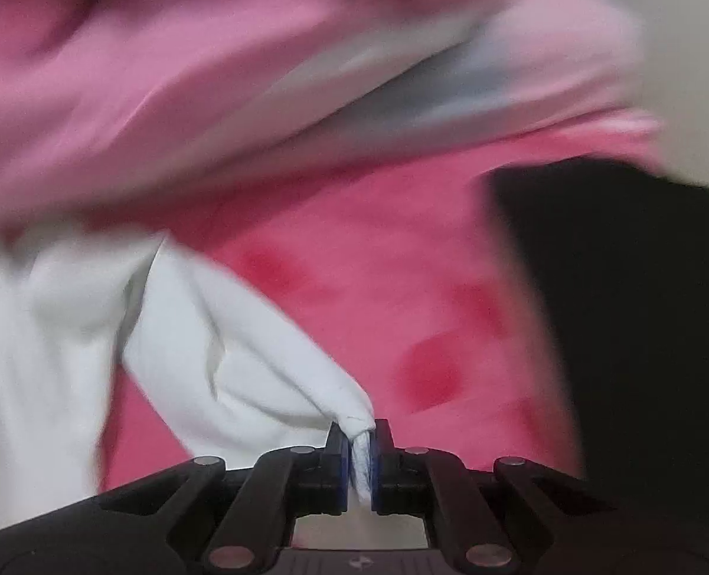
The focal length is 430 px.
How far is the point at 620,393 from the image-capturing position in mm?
190

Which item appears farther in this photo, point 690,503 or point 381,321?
point 381,321

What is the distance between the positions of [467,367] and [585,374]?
0.083m

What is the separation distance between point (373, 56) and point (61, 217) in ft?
0.746

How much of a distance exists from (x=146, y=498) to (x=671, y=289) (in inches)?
10.88

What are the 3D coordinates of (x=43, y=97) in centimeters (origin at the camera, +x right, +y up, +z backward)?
(-16.4, 10.3, -17.4)

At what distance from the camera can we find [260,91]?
22.7cm

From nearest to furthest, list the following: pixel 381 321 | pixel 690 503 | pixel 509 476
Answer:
pixel 509 476 < pixel 690 503 < pixel 381 321

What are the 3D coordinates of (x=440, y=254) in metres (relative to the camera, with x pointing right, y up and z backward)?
(0.059, 0.023, -0.299)

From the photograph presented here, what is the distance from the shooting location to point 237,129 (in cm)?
23.9

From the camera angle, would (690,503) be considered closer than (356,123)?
Yes

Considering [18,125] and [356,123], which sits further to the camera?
[356,123]

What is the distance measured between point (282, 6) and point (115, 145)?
0.119 meters

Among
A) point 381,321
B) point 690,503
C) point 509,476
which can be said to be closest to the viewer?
point 509,476

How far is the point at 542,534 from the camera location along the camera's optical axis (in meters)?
0.059

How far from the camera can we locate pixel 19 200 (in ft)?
0.663

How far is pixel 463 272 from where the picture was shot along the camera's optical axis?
294 millimetres

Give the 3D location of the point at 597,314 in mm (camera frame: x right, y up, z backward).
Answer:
(130, -13, -210)

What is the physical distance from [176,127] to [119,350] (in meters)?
0.141

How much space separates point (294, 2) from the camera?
0.212m

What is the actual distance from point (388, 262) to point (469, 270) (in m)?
0.056

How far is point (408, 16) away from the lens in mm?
260

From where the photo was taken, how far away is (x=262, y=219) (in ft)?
0.977
